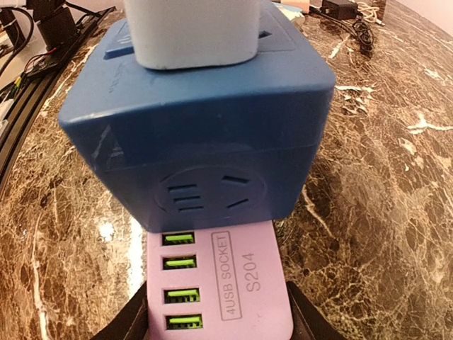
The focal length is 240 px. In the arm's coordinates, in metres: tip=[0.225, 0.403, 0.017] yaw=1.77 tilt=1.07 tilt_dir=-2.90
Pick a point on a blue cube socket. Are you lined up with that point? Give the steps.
Blue cube socket: at (199, 135)
Where the gripper would land if lowered vertically: (220, 293)
Gap right in the picture ≈ 0.000 m
Gap up in the picture ≈ 0.030 m
Picture right, in the arm's axes = (cos(yaw), sin(yaw)) = (cos(1.77), sin(1.77)) = (-0.198, 0.980)
Picture up, in the arm's axes = (-sin(yaw), cos(yaw)) = (-0.980, -0.198)
Move = gap right · picture right + gap up · picture up = 0.000 · (-0.198, 0.980) + 0.030 · (-0.980, -0.198) = (-0.029, -0.006) m
Goal = tip + move = (0.225, 0.403) + (-0.029, -0.006) = (0.196, 0.397) m
Length of the move = √((-0.029)² + (-0.006)²) = 0.030 m
Lined up (within 0.02 m)? 0.030 ≥ 0.02, so no
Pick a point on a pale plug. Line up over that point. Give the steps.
Pale plug: at (192, 29)
Where the gripper would land if lowered vertically: (220, 293)
Gap right in the picture ≈ 0.001 m
Gap up in the picture ≈ 0.044 m
Picture right, in the arm's axes = (cos(yaw), sin(yaw)) = (cos(1.77), sin(1.77)) = (-0.198, 0.980)
Picture up, in the arm's axes = (-sin(yaw), cos(yaw)) = (-0.980, -0.198)
Move = gap right · picture right + gap up · picture up = 0.001 · (-0.198, 0.980) + 0.044 · (-0.980, -0.198) = (-0.043, -0.008) m
Goal = tip + move = (0.225, 0.403) + (-0.043, -0.008) = (0.182, 0.395) m
Length of the move = √((-0.043)² + (-0.008)²) = 0.044 m
Lined up already (within 0.02 m)? 0.044 ≥ 0.02, so no
